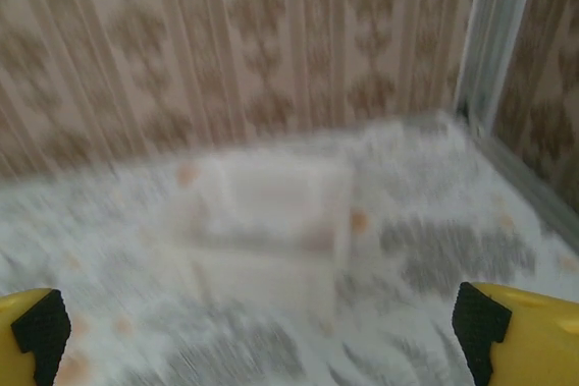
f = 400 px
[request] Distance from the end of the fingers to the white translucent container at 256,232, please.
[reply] 320 millimetres
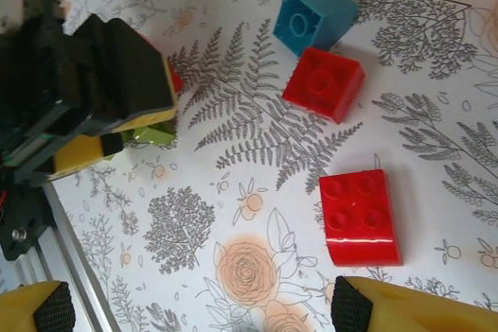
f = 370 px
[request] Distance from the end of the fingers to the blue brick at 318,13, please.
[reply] 164 millimetres
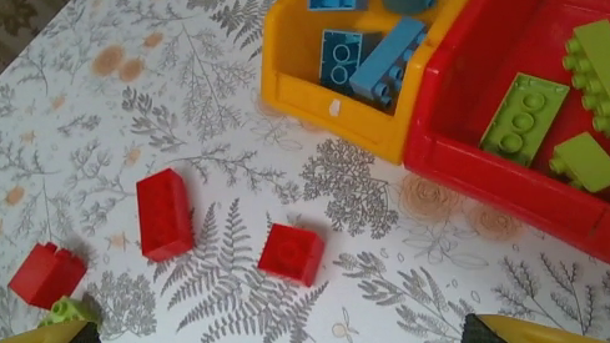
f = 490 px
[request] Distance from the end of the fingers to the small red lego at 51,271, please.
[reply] 320 millimetres
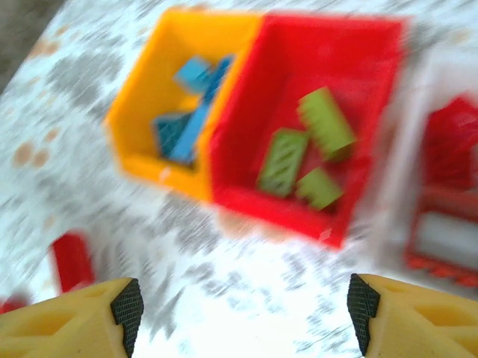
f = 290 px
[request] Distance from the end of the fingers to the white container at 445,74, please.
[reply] 214 millimetres
